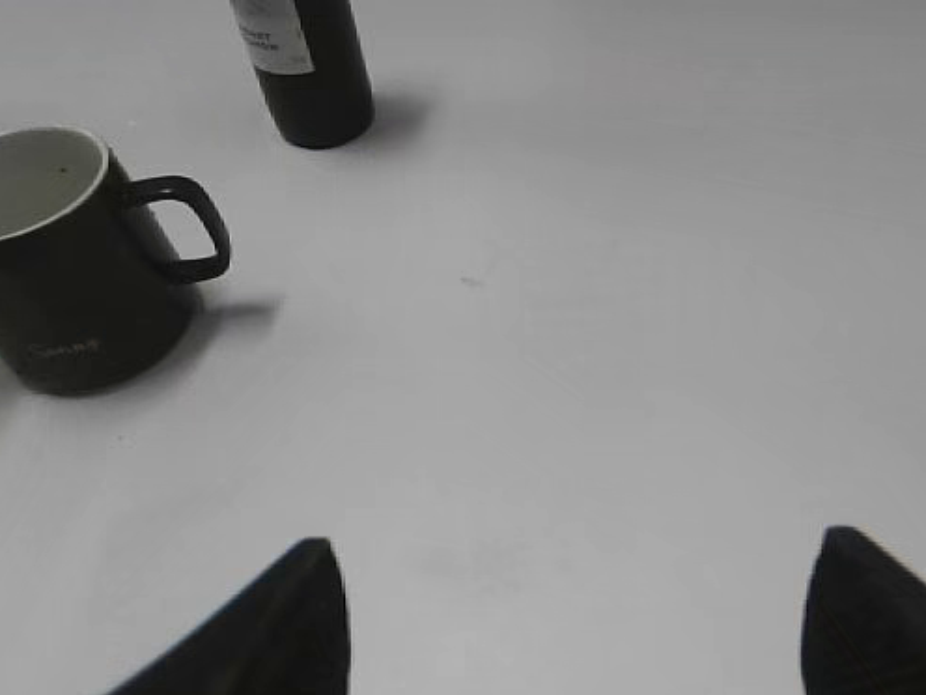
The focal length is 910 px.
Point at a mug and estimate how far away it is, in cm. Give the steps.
Location: (92, 297)
Edges: (108, 146), (108, 385)
Size in pixels = 385 - 146 = 239 px
Real size ≈ 10.5 cm
Distance = focal length * real size / size in pixels = 910 * 10.5 / 239 = 40.0 cm
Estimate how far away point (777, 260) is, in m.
0.457
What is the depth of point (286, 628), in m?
0.096
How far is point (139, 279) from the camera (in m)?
0.402
